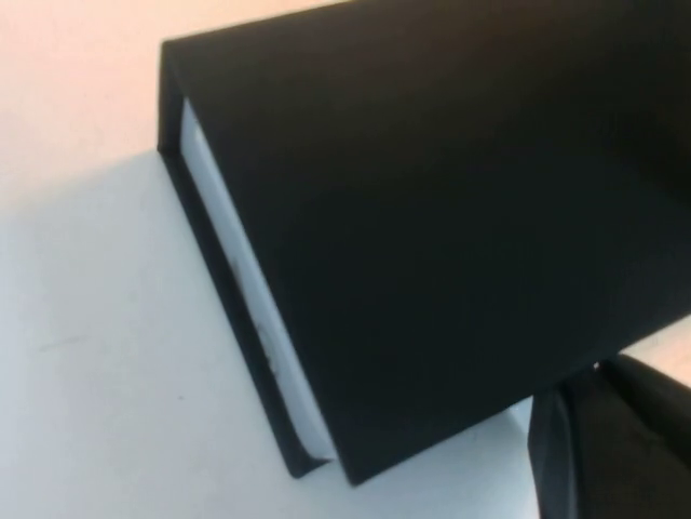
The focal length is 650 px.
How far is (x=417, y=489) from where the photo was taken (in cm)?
12.0

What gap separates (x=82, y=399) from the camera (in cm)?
11.4

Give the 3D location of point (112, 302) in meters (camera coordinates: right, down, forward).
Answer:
(-0.042, 0.006, 0.119)

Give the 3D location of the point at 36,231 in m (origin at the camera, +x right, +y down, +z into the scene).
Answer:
(-0.056, -0.007, 0.120)

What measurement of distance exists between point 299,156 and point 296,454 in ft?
0.180

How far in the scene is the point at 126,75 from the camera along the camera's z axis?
5.18 inches

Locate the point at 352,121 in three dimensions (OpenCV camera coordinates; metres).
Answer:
(0.002, -0.021, 0.095)

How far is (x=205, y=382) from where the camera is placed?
0.119 meters

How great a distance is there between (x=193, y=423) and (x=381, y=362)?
4.7 cm

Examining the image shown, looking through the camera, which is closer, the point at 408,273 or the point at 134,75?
the point at 408,273

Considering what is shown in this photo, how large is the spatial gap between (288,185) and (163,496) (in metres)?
0.060

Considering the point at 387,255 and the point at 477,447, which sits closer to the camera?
the point at 387,255

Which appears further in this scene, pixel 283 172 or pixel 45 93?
pixel 45 93

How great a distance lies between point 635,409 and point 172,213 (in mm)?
87

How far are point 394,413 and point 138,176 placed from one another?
0.072m

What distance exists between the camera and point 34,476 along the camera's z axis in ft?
0.360

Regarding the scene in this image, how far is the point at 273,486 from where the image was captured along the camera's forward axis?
0.116 meters

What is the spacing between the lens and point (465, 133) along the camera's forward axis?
98mm

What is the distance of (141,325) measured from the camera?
0.119 m

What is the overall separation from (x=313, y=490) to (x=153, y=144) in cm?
7.2

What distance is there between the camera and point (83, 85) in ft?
0.424
